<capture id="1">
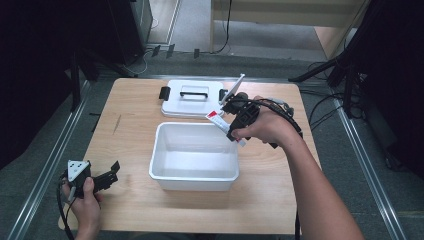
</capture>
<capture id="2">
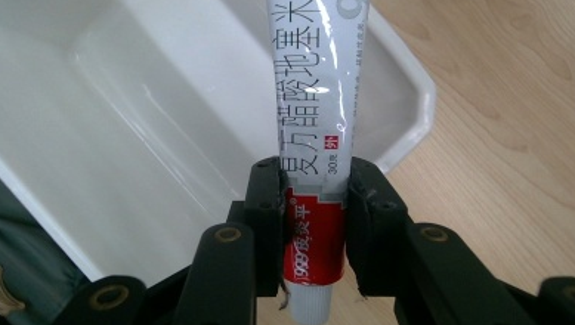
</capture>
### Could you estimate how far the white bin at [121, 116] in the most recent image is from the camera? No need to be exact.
About 27 cm.

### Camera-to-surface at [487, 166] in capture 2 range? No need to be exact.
About 25 cm.

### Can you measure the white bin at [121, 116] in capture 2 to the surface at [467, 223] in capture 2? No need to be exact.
About 30 cm.

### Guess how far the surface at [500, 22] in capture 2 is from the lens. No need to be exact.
About 24 cm.

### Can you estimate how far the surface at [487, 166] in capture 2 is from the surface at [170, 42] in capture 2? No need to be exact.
About 28 cm.

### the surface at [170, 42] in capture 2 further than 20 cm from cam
Yes.

